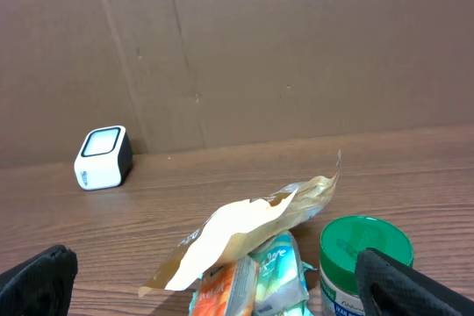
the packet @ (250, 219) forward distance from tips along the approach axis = 101 millimetres
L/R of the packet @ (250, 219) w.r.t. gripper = Right
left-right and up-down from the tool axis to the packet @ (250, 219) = Right by 21 millimetres, down by 59 millimetres
